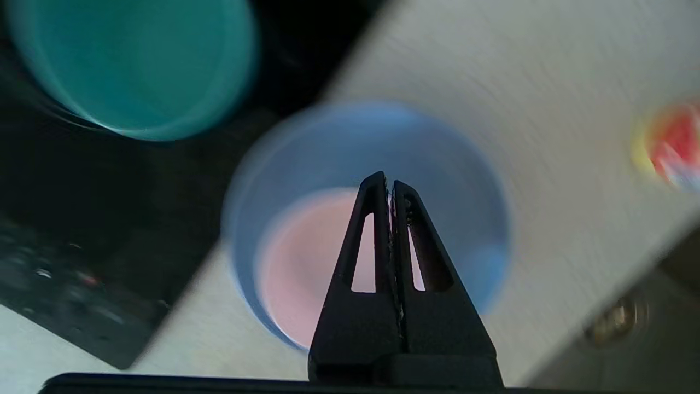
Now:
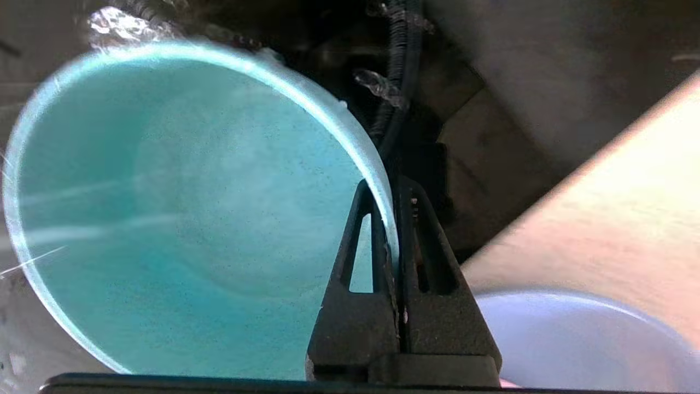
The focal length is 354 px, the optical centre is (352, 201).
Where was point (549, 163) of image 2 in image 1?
[349, 43]
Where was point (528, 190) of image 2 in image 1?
[341, 63]
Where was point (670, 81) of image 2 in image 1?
out of view
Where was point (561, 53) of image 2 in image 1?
out of view
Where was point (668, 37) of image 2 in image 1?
out of view
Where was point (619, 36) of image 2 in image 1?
out of view
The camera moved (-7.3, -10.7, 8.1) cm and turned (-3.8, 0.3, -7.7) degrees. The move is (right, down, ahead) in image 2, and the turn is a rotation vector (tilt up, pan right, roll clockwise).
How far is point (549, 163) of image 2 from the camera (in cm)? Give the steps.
Same point in image 1: (349, 43)
Lens distortion: small
Without the rotation = (349, 43) rotated by (3.8, -0.3, 7.7) degrees = (371, 15)
Disparity in x = 371 - 549 = -178 px
Pixels from centre = 371 - 352 = 19 px
Depth = (focal length * move right - pixels from centre * move ahead) / disparity = (354 * (-7.3) - 19 * 8.1) / (-178) = (-2584.2 - 153.9) / (-178) = -2738.1 / (-178) = 15.4 cm
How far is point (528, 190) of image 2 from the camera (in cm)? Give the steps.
Same point in image 1: (341, 63)
Lens distortion: small
Without the rotation = (341, 63) rotated by (3.8, -0.3, 7.7) degrees = (360, 35)
Disparity in x = 360 - 528 = -168 px
Pixels from centre = 360 - 352 = 8 px
Depth = (focal length * move right - pixels from centre * move ahead) / disparity = (354 * (-7.3) - 8 * 8.1) / (-168) = (-2584.2 - 64.8) / (-168) = -2649 / (-168) = 15.8 cm
